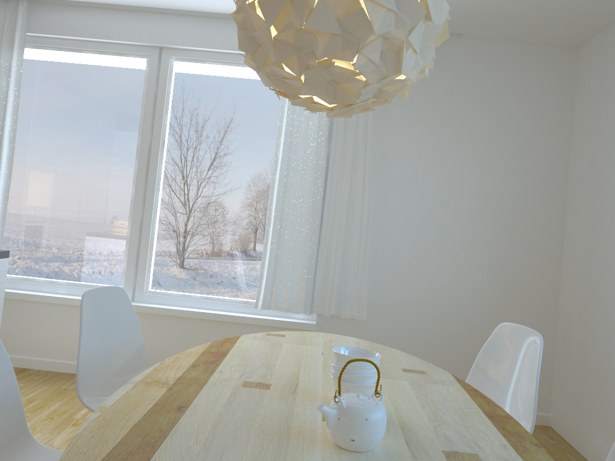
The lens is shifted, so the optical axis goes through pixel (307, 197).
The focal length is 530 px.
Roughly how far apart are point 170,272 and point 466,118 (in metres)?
2.46

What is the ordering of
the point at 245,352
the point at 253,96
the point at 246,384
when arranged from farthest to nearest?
1. the point at 253,96
2. the point at 245,352
3. the point at 246,384

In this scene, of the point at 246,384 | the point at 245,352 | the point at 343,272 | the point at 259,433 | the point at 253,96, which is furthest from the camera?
the point at 253,96

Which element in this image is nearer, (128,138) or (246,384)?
(246,384)

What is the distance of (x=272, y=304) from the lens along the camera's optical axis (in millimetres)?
3716

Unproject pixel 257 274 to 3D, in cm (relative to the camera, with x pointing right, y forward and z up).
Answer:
(-37, 394, -57)

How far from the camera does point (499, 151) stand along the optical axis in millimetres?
3838

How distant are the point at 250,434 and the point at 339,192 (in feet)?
8.43

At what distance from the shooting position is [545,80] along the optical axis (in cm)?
385

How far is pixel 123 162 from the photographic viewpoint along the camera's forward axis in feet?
13.2

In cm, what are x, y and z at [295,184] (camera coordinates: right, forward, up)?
(-9, 378, 9)

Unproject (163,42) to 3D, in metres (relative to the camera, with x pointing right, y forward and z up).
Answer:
(-1.07, 3.95, 1.15)

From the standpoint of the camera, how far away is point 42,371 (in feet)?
12.6

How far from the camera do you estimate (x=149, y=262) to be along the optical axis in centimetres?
396

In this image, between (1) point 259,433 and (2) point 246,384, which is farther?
(2) point 246,384

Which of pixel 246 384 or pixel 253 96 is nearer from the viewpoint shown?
pixel 246 384

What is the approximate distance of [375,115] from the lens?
12.5 ft

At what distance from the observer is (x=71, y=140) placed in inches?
159

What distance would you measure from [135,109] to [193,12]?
85cm

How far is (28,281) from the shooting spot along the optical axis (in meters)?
3.98

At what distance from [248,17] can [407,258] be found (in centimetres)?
270

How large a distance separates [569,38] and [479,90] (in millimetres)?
674

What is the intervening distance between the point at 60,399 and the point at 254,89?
247cm
